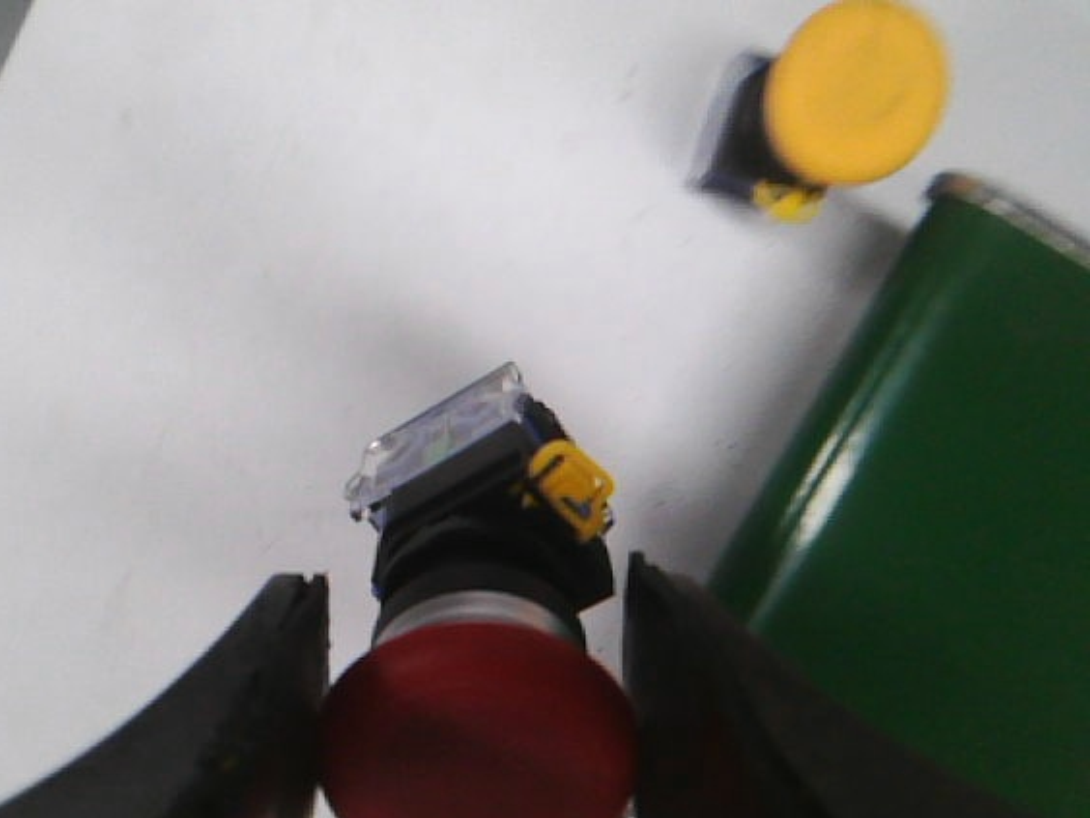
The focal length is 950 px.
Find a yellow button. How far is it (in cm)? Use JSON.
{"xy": [853, 93], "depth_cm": 20.5}
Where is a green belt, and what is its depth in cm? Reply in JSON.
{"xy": [936, 563], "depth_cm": 22.7}
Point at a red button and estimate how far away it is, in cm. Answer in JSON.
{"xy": [476, 747], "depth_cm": 10.9}
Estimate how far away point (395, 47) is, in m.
0.272
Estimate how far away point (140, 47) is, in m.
0.269
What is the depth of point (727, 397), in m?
0.291
